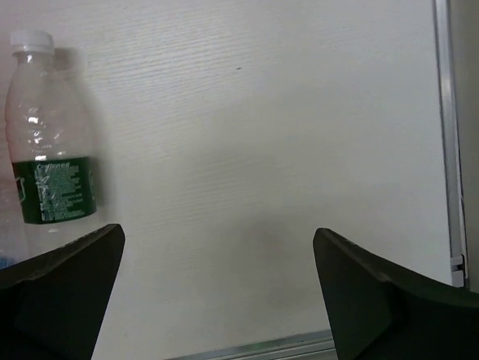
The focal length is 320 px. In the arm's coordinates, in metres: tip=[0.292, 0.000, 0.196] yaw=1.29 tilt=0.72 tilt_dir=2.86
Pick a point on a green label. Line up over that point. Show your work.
Green label: pixel (55, 187)
Where the gripper would land: (224, 186)
Error right in the image ≈ -0.143 m
Error up in the image ≈ 0.007 m
Image right, in the arm's axes = (cos(yaw), sin(yaw)) = (cos(1.29), sin(1.29)) = (0.277, 0.961)
Image up, in the arm's axes = (-sin(yaw), cos(yaw)) = (-0.961, 0.277)
Move = error right * image right + error up * image up = -0.143 * (0.277, 0.961) + 0.007 * (-0.961, 0.277) = (-0.046, -0.135) m
Goal = tip + move = (0.292, 0.000) + (-0.046, -0.135) = (0.246, -0.135) m
Length of the move = sqrt((-0.046)^2 + (-0.135)^2) = 0.143 m
Lined up to begin with (within 0.02 m)? 0.143 >= 0.02, so no
